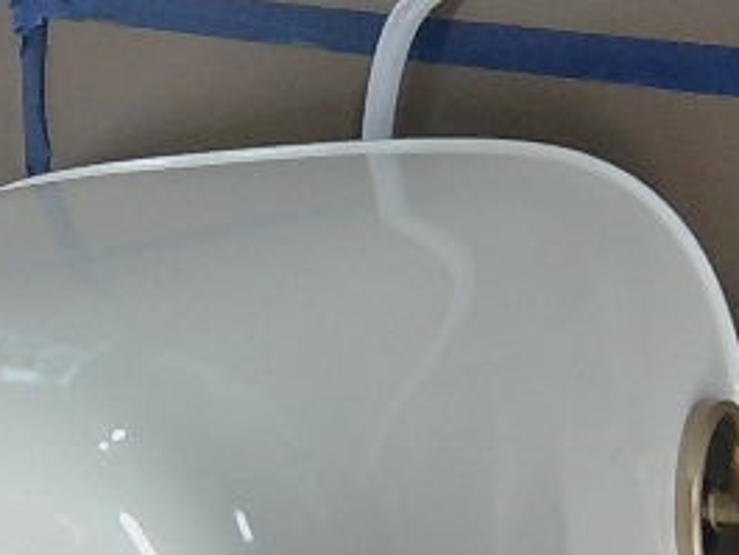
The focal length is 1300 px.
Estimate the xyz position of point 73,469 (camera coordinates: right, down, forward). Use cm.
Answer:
(-3.6, 2.3, 15.8)

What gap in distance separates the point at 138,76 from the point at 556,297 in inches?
6.55

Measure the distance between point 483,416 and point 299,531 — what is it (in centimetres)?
4.2

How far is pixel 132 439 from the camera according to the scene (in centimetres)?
15.7

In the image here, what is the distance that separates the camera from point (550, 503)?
191 mm

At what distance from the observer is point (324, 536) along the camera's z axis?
0.16 metres

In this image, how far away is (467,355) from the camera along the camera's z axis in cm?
19.3

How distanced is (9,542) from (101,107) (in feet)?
0.69

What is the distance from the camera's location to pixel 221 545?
0.15 meters

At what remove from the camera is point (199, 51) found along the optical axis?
33.2 cm

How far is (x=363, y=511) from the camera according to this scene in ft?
0.53

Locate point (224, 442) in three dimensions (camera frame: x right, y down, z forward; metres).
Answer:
(-0.018, 0.020, 0.158)

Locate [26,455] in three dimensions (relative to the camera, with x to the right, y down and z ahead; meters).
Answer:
(-0.042, 0.022, 0.160)

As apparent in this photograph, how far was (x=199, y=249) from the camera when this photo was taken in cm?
20.3

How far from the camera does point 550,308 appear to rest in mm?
214

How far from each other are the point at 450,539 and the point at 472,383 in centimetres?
2.7
